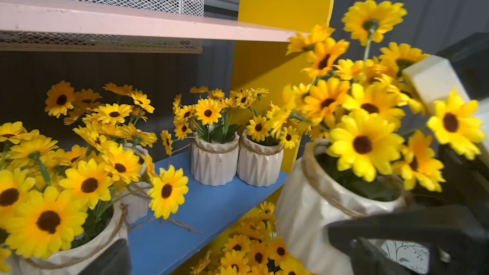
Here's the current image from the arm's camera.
<question>Camera view: the tilted pot located at x=311, y=209 left or right of the gripper?</question>
<answer>Right.</answer>
<question>Along the approach direction, how far must the gripper still advance to reach the tilted pot located at x=311, y=209?</question>
<answer>Approx. 5.1 centimeters.</answer>
